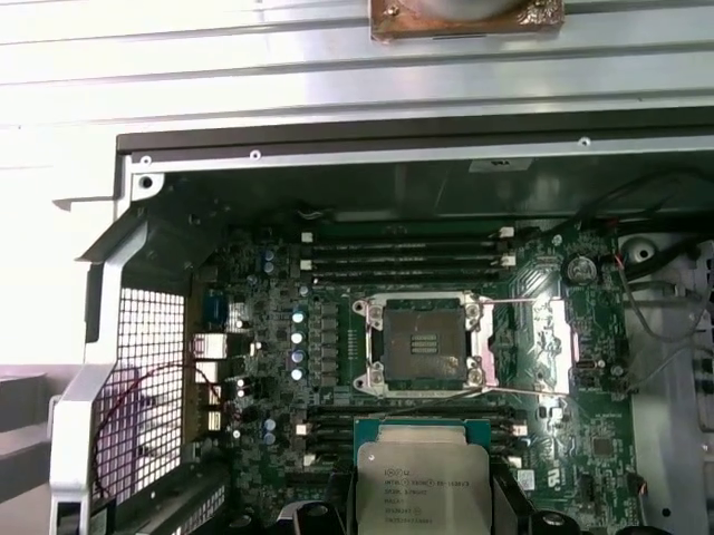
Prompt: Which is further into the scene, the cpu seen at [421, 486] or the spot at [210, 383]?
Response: spot at [210, 383]

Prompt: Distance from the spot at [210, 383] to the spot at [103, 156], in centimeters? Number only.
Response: 17.4

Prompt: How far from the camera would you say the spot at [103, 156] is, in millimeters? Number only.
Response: 192

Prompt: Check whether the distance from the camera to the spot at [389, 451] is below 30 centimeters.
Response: Yes

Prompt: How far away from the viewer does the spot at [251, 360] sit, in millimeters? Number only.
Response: 324

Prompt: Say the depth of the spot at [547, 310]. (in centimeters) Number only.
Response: 30.8

